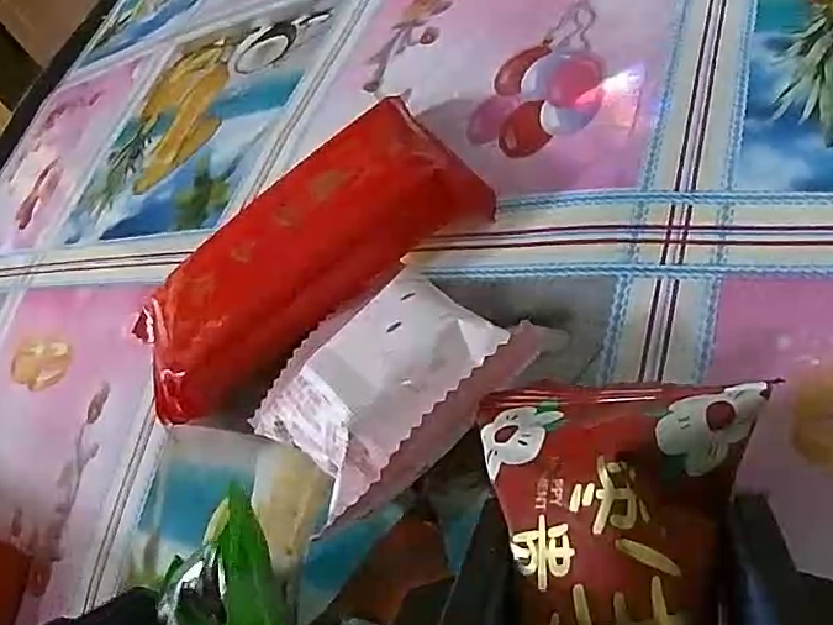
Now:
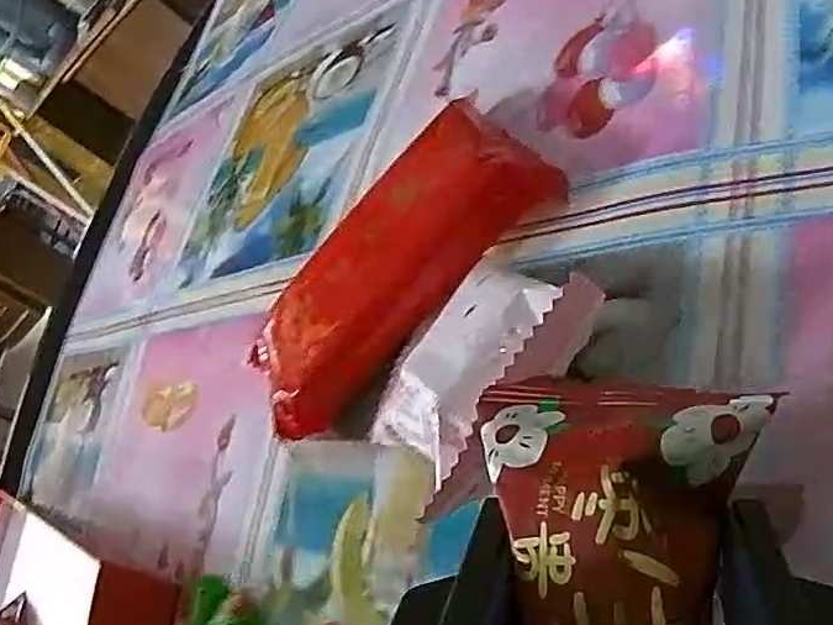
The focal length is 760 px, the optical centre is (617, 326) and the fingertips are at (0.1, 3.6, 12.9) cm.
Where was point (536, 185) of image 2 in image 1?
[462, 197]
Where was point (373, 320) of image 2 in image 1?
[273, 309]
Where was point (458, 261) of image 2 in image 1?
[371, 262]
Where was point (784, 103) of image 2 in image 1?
[726, 155]
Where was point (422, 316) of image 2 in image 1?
[327, 313]
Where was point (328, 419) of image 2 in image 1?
[213, 405]
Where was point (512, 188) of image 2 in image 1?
[438, 196]
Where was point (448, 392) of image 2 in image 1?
[359, 404]
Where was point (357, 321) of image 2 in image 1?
[256, 308]
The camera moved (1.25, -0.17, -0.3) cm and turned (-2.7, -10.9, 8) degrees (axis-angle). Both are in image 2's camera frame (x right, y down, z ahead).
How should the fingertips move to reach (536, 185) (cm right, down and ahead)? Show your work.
Same point in image 1: (462, 197)
Lens distortion: small
Corrected for the turn = (462, 197) rotated by (2.7, 10.9, -8) degrees = (589, 176)
Parallax in x = 589 - 536 = 53 px
Pixels from centre = 589 - 617 = -28 px
Depth = (focal length × move right - pixels from centre × move ahead) / parallax = (760 × 1.25 - (-28) × (-0.3)) / 53 = (950 - 8.4) / 53 = 941.6 / 53 = 17.8 cm
Right of the camera = (x - centre x) × depth / focal length = (536 - 617) × 17.8 / 760 = -1.9 cm
Down from the camera = (y - centre y) × depth / focal length = (185 - 326) × 17.8 / 760 = -3.3 cm
From the fingertips = (right, down, depth) - fingertips = (-1.9, -3.3, 17.8) - (0.1, 3.6, 12.9) = (-2.0, -6.9, 4.9) cm
Is that point where the fingertips would close? no
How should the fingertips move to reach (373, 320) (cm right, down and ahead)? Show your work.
Same point in image 1: (273, 309)
Lens distortion: too large to triangulate
Estimated depth ≈ 18.4 cm
Right of the camera ≈ -6.1 cm
Down from the camera ≈ -0.2 cm
From the fingertips = (right, down, depth) - fingertips = (-6.1, -0.2, 18.4) - (0.1, 3.6, 12.9) = (-6.2, -3.8, 5.5) cm
Is that point where the fingertips would close? no
